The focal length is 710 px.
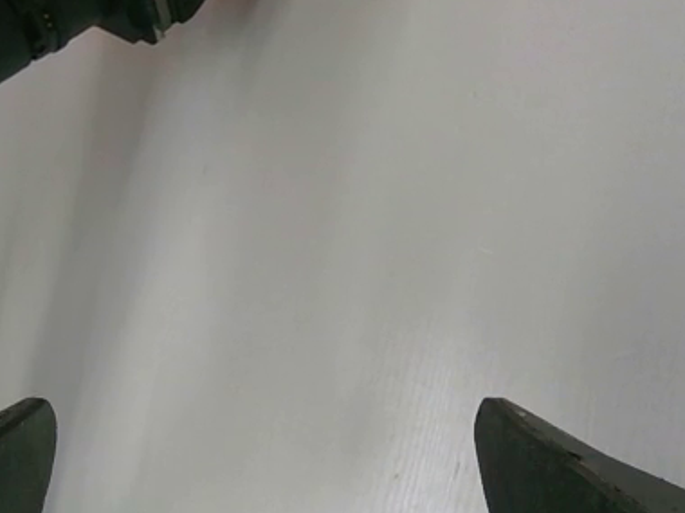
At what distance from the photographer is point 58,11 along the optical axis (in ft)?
1.169

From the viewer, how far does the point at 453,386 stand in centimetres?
32.0

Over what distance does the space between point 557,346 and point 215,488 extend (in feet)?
0.691

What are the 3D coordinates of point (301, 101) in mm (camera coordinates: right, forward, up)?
(-24, 420, 90)

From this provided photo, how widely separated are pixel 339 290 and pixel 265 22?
0.631ft

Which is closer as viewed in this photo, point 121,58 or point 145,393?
point 145,393

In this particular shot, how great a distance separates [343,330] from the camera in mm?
364

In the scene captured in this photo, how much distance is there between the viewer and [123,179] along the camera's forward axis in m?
0.514

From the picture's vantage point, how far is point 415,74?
14.76 inches

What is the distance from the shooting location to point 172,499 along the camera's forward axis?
41.2 centimetres

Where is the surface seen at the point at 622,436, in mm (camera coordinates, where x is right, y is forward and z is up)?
(107, 273, -69)

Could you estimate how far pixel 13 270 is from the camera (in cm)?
58.6

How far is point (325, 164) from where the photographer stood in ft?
1.305

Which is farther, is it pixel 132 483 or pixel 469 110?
pixel 132 483

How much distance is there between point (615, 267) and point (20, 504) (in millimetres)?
242

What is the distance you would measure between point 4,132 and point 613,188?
563mm

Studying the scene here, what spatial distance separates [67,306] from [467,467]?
34.7 cm

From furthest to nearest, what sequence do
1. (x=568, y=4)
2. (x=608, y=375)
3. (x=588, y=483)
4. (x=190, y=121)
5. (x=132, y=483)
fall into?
(x=190, y=121), (x=132, y=483), (x=568, y=4), (x=608, y=375), (x=588, y=483)

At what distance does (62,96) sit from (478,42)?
391 mm

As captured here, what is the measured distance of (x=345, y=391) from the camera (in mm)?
355

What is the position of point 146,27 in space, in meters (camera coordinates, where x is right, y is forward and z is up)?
(-0.108, 0.393, 0.126)

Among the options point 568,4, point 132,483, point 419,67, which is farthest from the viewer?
point 132,483
